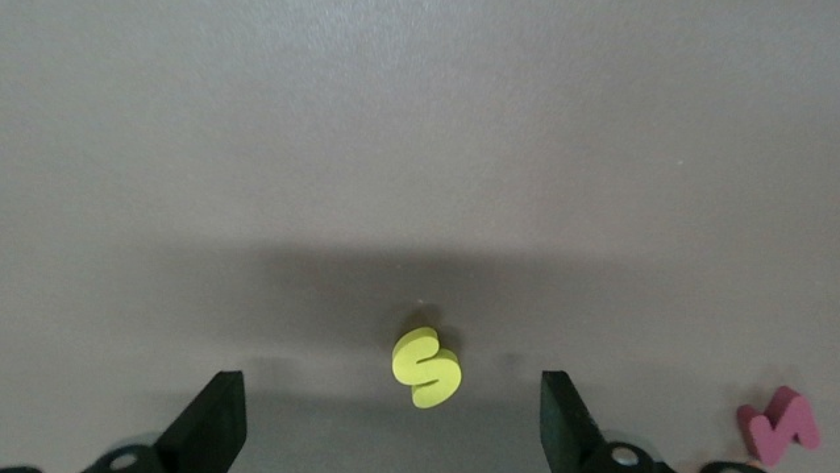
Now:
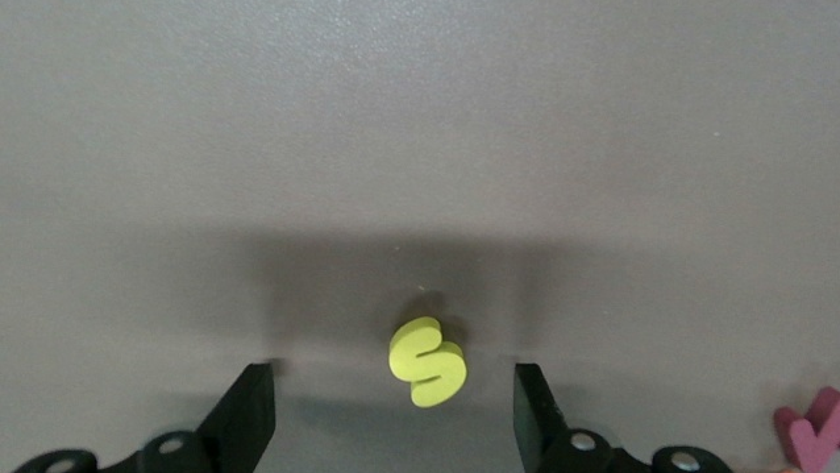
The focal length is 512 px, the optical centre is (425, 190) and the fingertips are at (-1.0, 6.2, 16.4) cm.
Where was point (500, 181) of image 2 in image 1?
[491, 205]
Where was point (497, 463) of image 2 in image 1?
[488, 458]
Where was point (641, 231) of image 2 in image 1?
[615, 248]
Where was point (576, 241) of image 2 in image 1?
[557, 258]
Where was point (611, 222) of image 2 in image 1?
[588, 240]
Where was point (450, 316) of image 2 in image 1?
[447, 326]
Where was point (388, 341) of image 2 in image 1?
[391, 348]
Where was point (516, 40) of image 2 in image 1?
[503, 80]
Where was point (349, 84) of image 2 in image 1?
[356, 121]
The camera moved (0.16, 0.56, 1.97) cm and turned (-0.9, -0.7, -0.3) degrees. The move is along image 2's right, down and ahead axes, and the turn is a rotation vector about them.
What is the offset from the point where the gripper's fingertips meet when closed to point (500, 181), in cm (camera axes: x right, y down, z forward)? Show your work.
Same point in image 1: (491, 205)
Lens distortion: small, but the parallax is too slight for a reliable depth
Depth by eye ≈ 15.6 cm
Right of the camera = (x − centre x) × depth / focal length = (500 − 425) × 15.6 / 512 = 2.3 cm
Down from the camera = (y − centre y) × depth / focal length = (181 − 190) × 15.6 / 512 = -0.3 cm
Offset = (right, down, depth) − fingertips = (2.3, -0.3, 15.6) − (-1.0, 6.2, 16.4) = (3.3, -6.5, -0.8) cm
Between the fingers? no
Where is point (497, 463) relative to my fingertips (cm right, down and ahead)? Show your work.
Same point in image 1: (488, 458)
Lens distortion: small
Corrected for the turn = (488, 458) rotated by (0.9, 0.7, 0.3) degrees = (492, 449)
Shift in y = 449 − 463 = -14 px
Pixels from centre = 449 − 190 = 259 px
Depth = (focal length × move down − pixels from centre × move ahead) / shift = (512 × 0.56 − 259 × 1.97) / (-14) = (286.72 − 510.23) / (-14) = -223.51 / (-14) = 16.0 cm
Right of the camera = (x − centre x) × depth / focal length = (497 − 425) × 16.0 / 512 = 2.2 cm
Down from the camera = (y − centre y) × depth / focal length = (463 − 190) × 16.0 / 512 = 8.5 cm
Offset = (right, down, depth) − fingertips = (2.2, 8.5, 16.0) − (-1.0, 6.2, 16.4) = (3.2, 2.3, -0.4) cm
Between the fingers? no
